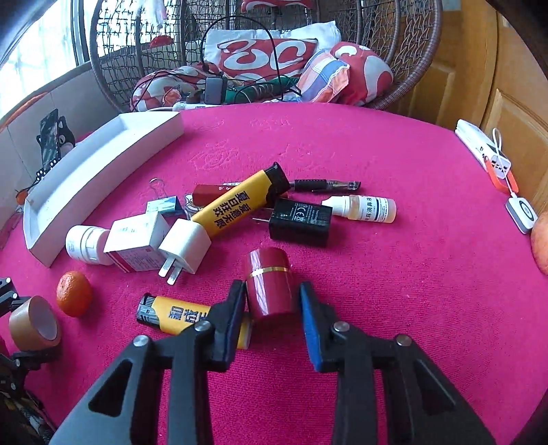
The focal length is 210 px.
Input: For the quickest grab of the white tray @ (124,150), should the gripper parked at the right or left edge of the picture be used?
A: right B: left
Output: B
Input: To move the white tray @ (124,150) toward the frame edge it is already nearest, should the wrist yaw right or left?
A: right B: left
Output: A
